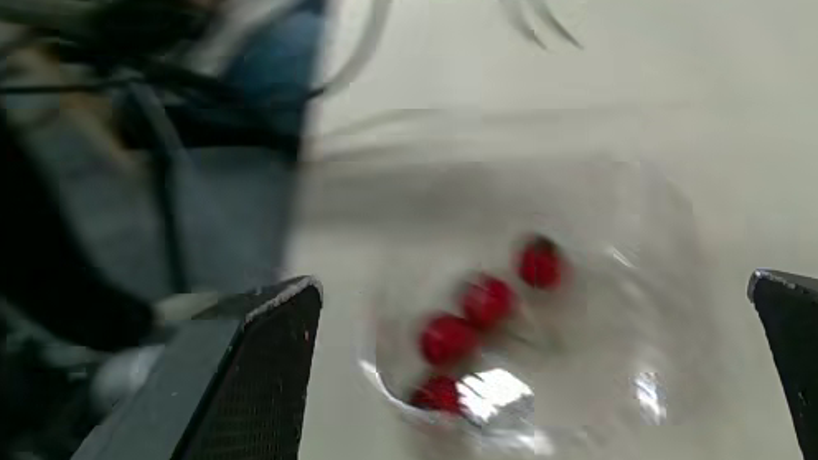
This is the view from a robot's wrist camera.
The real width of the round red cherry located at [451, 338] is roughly 2.8 centimetres.
